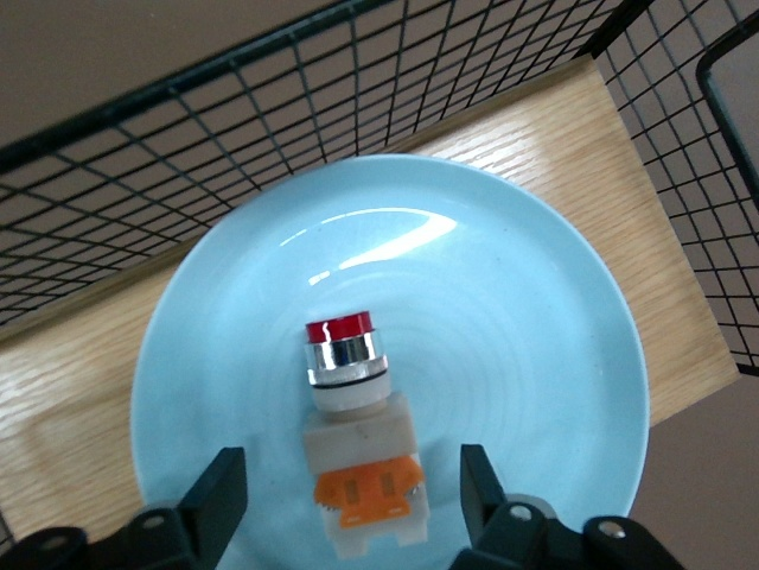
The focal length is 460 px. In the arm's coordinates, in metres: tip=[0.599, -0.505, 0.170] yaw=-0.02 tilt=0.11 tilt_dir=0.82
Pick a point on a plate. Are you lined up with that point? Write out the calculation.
Plate: pixel (502, 317)
Where the gripper would land: (354, 464)
Error right in the picture ≈ 0.061 m
Error up in the picture ≈ 0.049 m
Picture right, in the arm's axes = (cos(yaw), sin(yaw)) = (cos(-0.02), sin(-0.02)) = (1.000, -0.020)
Picture up, in the arm's axes = (-sin(yaw), cos(yaw)) = (0.020, 1.000)
Move = error right × picture right + error up × picture up = 0.061 × (1.000, -0.020) + 0.049 × (0.020, 1.000) = (0.062, 0.048) m
Target = tip + move = (0.599, -0.505) + (0.062, 0.048) = (0.661, -0.457) m
Distance to move = √(0.062² + 0.048²) = 0.078 m
Lined up (within 0.02 m)? 0.078 ≥ 0.02, so no
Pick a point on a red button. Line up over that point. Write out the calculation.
Red button: pixel (351, 325)
Where the gripper would land: (354, 464)
Error right in the picture ≈ -0.001 m
Error up in the picture ≈ 0.049 m
Picture right, in the arm's axes = (cos(yaw), sin(yaw)) = (cos(-0.02), sin(-0.02)) = (1.000, -0.020)
Picture up, in the arm's axes = (-sin(yaw), cos(yaw)) = (0.020, 1.000)
Move = error right × picture right + error up × picture up = -0.001 × (1.000, -0.020) + 0.049 × (0.020, 1.000) = (0.000, 0.049) m
Target = tip + move = (0.599, -0.505) + (0.000, 0.049) = (0.599, -0.456) m
Distance to move = √(0.000² + 0.049²) = 0.049 m
Lined up before the move (within 0.02 m)? 0.049 ≥ 0.02, so no
